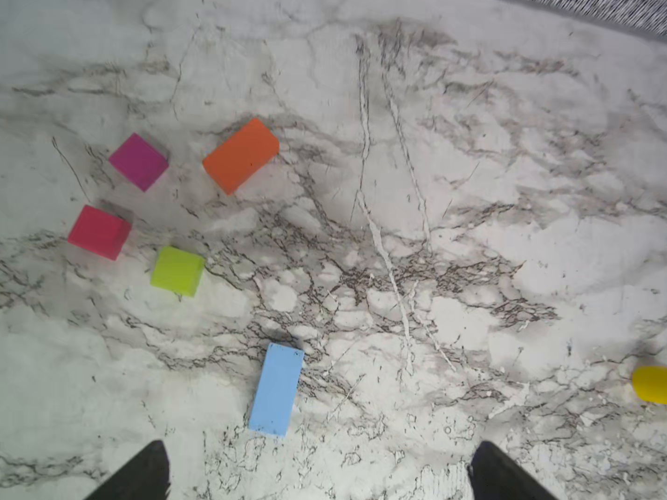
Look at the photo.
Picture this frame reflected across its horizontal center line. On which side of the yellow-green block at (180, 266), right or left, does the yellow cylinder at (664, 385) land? right
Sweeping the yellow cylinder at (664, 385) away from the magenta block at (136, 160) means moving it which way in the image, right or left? right
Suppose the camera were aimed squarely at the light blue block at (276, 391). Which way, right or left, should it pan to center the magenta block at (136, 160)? left
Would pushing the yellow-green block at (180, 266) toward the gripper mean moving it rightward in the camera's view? yes
